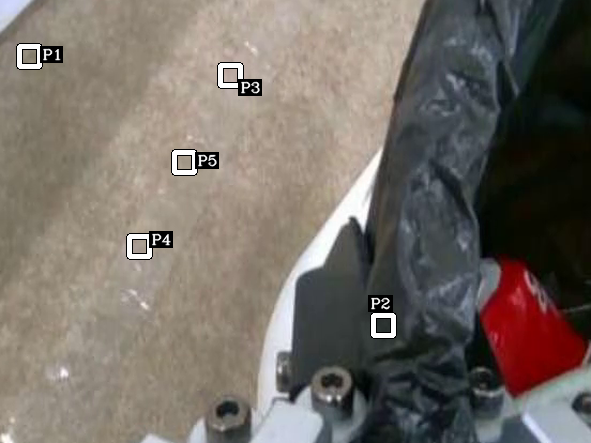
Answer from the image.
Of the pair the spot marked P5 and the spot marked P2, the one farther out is the spot marked P5.
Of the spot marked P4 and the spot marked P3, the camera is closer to the spot marked P4.
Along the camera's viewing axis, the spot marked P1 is 56.6 centimetres out.
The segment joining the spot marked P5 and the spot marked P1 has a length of 18.2 centimetres.
